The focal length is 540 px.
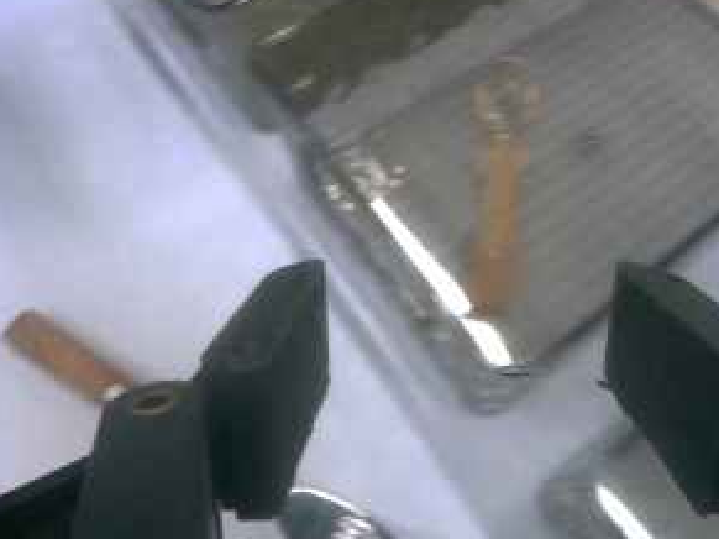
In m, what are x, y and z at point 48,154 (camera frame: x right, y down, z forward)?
(-0.158, -0.059, 0.293)

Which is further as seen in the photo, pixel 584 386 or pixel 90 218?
pixel 90 218

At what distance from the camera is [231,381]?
7.0 cm

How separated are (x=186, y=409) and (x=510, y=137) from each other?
23.4 cm

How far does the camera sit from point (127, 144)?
0.953 ft

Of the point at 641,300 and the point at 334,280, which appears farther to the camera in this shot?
the point at 334,280

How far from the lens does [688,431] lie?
7.2cm

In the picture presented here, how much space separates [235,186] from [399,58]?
101 millimetres

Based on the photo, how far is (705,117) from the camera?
258mm

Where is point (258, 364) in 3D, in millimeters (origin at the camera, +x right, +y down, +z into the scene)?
(-13, 12, 70)

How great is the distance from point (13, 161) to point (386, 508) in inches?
9.91

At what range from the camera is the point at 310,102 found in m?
0.239

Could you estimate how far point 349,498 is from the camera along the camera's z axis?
207 mm

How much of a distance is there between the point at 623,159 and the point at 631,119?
26 mm

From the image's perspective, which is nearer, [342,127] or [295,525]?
[295,525]

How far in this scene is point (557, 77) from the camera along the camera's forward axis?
277 millimetres

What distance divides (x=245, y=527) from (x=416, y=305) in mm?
109

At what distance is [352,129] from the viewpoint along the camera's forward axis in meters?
0.272

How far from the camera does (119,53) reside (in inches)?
12.54

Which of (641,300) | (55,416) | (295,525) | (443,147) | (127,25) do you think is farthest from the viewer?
(127,25)

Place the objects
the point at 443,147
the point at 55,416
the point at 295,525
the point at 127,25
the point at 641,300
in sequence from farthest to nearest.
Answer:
1. the point at 127,25
2. the point at 443,147
3. the point at 55,416
4. the point at 295,525
5. the point at 641,300

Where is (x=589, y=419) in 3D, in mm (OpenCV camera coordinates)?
(92, 60, 207)

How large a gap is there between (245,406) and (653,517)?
18.6cm
